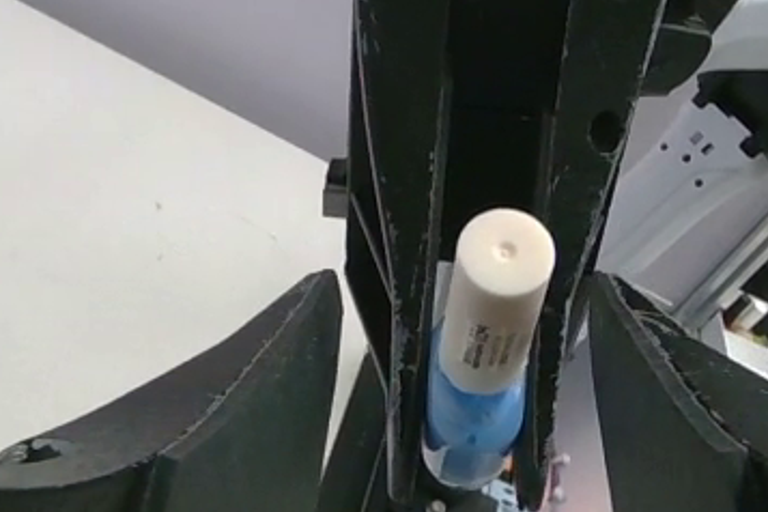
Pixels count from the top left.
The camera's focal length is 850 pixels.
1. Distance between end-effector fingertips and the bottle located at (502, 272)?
Straight-line range from the fingertips to the bottle located at (502, 272): 20 millimetres.
